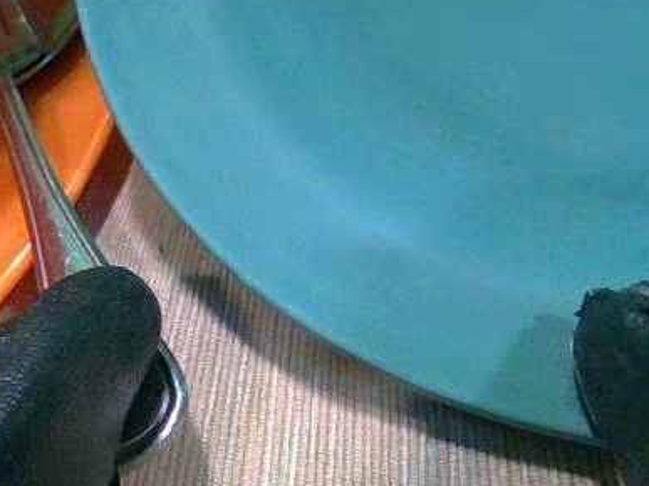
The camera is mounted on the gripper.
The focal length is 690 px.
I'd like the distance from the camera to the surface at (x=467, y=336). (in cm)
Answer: 10.7 centimetres.
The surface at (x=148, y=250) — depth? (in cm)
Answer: 13.4 centimetres.
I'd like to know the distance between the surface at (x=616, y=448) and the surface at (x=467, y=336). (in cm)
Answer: 2.8 centimetres.
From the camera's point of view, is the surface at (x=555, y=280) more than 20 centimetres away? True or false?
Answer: False.
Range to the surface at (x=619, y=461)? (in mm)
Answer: 86 millimetres.
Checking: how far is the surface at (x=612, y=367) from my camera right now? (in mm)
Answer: 88 millimetres.
